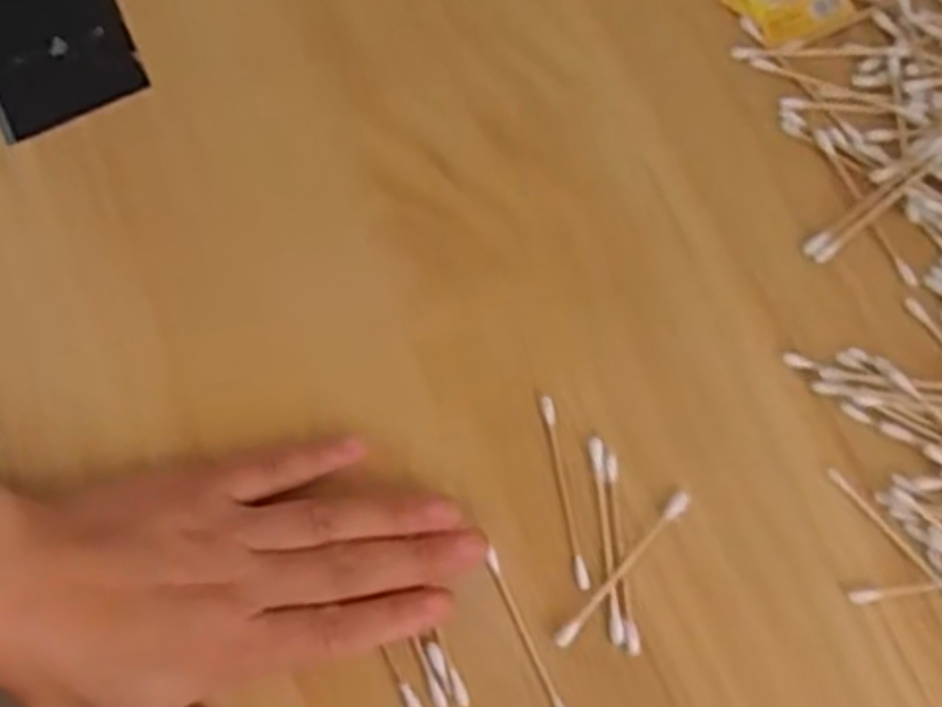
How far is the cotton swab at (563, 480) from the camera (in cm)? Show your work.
Endpoints: (544, 392), (584, 592)
Physical span ≈ 7.4 cm
Span in pixels = √((584 − 544)² + (592 − 392)²) = 204 px
Focal length ≈ 1120 px
Distance from the camera = focal length × physical span / span in pixels = 1120 × 7.4 / 204 = 40.6 cm
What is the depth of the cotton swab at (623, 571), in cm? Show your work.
Endpoints: (687, 492), (557, 647)
Physical span ≈ 7.2 cm
Span in pixels = √((687 − 557)² + (647 − 492)²) = 202 px
Distance from the camera = focal length × physical span / span in pixels = 1120 × 7.2 / 202 = 39.9 cm
